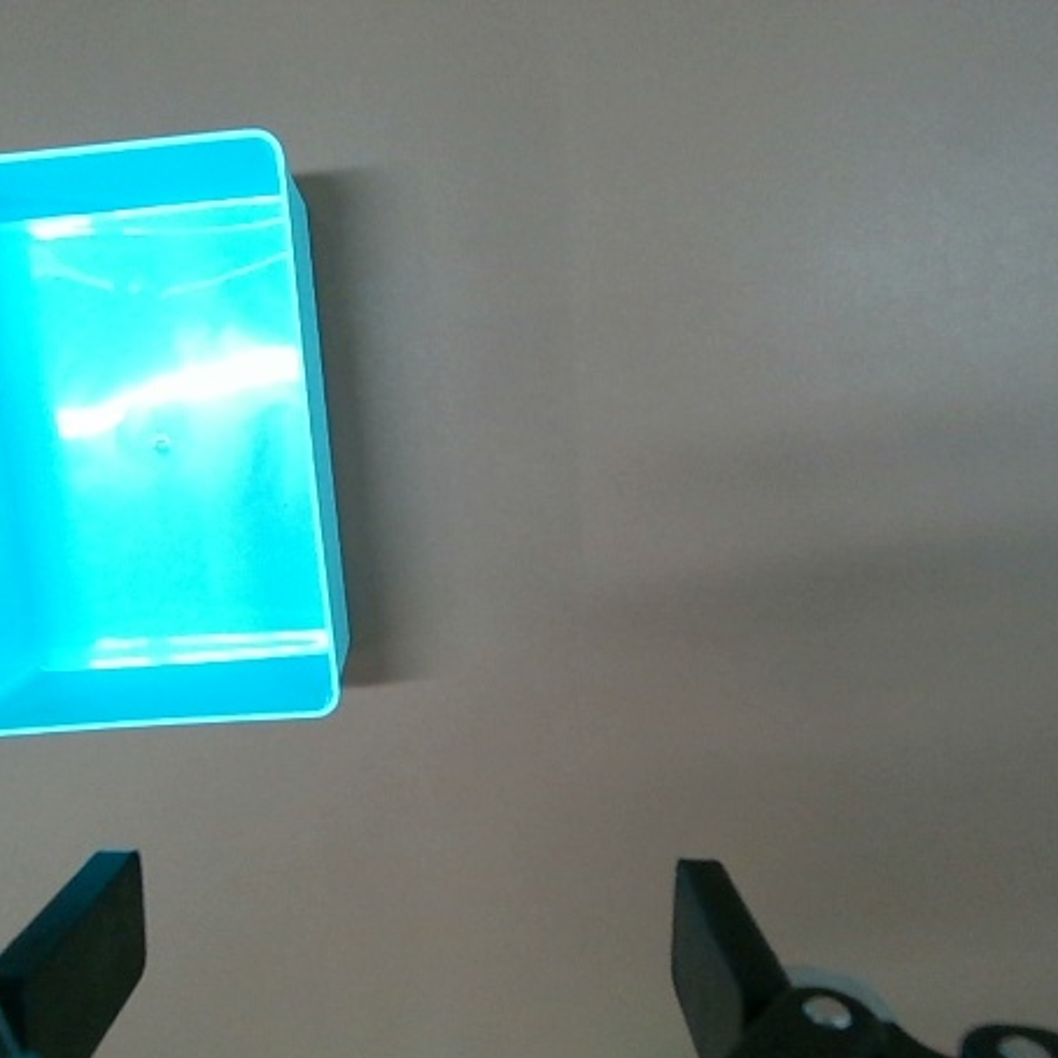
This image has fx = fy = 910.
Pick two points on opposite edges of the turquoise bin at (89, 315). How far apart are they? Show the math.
True size ~ 32.4 cm
Edge pixels: (68, 149), (124, 725)
Size in pixels = sqrt((124 - 68)**2 + (725 - 149)**2) = 579 px
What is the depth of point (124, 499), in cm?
60.2
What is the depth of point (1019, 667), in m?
0.606
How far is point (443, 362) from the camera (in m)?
0.581
